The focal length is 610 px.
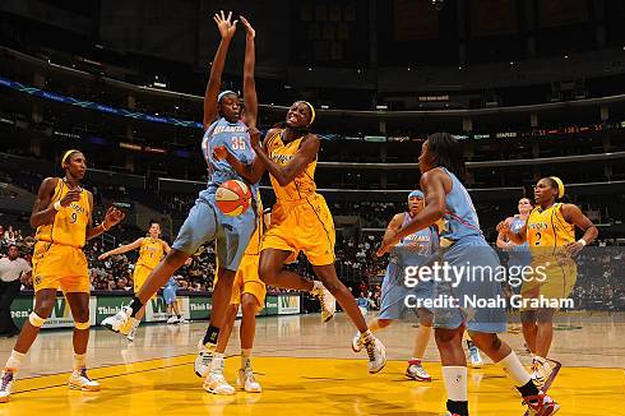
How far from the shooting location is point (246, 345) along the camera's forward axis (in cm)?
545

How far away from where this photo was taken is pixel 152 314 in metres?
16.9

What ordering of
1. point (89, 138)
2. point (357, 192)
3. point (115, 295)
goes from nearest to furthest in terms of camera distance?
point (115, 295)
point (89, 138)
point (357, 192)

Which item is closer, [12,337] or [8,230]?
[12,337]

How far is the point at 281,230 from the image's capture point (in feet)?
18.0

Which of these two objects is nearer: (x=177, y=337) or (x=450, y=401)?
(x=450, y=401)

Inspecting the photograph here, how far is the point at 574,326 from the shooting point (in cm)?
1785

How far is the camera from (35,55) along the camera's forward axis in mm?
33253

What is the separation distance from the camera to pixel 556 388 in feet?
18.6

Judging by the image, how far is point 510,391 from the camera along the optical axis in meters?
5.49

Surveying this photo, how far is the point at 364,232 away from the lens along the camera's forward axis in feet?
133

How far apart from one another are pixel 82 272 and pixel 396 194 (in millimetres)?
38251

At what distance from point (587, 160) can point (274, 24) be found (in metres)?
22.6

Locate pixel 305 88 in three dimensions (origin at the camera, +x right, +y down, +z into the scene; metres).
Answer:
(-0.49, -8.43, 42.79)

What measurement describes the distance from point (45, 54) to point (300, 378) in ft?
110

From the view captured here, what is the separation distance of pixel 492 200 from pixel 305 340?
108 ft

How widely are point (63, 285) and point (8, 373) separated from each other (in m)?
0.92

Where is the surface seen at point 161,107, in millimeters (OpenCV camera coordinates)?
(-9990, -6624, 40165)

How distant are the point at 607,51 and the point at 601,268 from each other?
17.5 m

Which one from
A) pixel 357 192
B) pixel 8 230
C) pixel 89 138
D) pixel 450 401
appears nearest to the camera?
pixel 450 401

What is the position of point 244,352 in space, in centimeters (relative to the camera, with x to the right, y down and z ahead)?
(-60, 128, 541)

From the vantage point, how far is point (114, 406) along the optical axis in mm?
4536

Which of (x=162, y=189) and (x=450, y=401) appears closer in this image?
(x=450, y=401)
